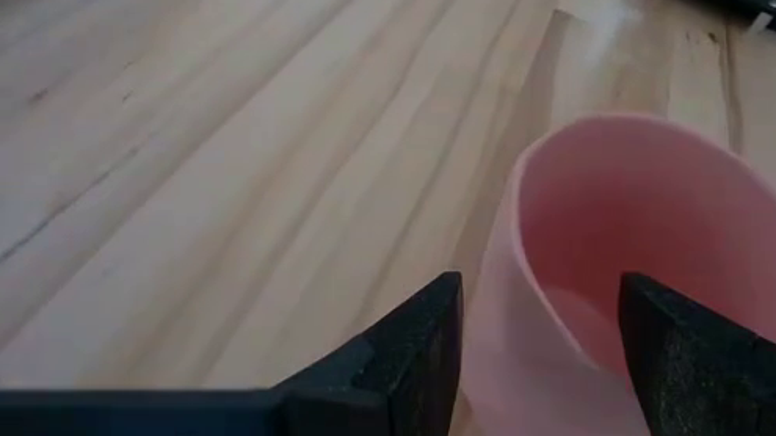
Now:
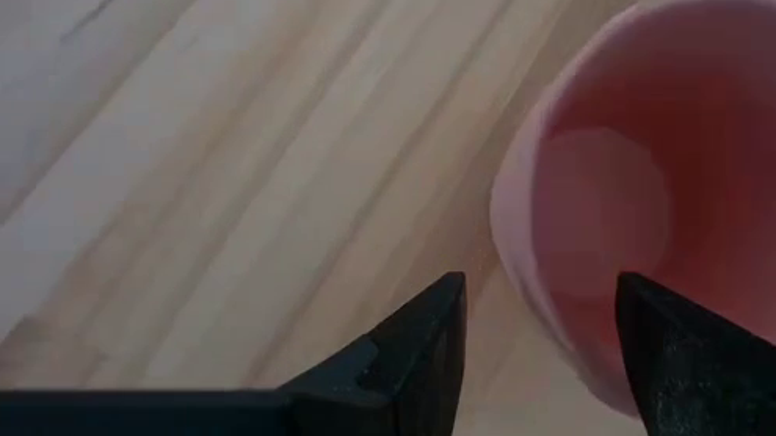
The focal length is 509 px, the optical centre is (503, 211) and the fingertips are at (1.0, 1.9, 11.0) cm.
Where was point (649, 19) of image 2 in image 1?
[564, 134]
